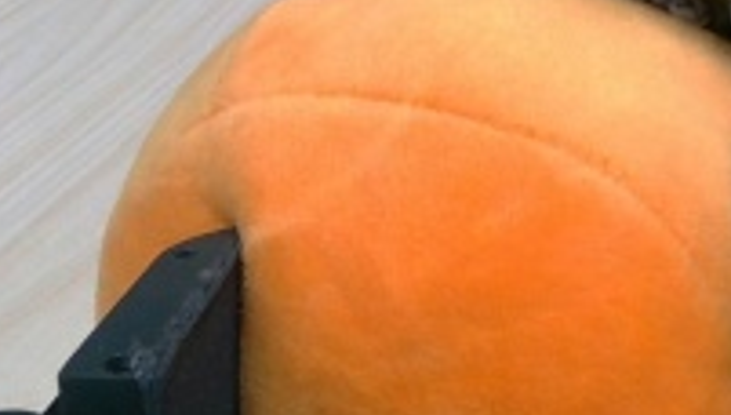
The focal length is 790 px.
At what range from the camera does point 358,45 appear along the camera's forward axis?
0.09m

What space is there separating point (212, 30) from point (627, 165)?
0.861 feet

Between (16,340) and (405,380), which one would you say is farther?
(16,340)

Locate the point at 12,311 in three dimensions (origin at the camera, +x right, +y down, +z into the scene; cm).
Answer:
(-9.7, 2.9, 22.5)

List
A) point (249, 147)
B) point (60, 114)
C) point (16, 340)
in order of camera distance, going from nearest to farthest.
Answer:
point (249, 147) → point (16, 340) → point (60, 114)

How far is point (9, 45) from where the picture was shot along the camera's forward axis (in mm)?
332

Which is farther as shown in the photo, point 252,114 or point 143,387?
point 252,114

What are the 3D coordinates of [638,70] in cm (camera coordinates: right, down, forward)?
(3.0, -1.5, 8.4)

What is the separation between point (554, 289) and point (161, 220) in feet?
0.15

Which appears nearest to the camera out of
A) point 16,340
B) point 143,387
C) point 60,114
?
point 143,387

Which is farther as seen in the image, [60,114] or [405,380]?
[60,114]

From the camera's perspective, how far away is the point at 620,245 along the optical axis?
0.07m

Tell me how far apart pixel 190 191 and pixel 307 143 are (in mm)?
16

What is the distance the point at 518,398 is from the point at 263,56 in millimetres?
46

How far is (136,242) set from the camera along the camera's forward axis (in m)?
0.10

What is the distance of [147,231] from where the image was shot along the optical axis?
96mm

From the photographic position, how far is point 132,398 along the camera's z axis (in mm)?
65

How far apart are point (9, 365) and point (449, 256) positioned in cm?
17.1

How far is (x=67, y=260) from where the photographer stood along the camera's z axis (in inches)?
9.30

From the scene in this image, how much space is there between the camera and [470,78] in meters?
0.08

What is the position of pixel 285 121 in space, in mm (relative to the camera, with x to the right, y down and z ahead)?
(-8, -9, 85)

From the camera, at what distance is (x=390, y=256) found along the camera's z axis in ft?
0.26
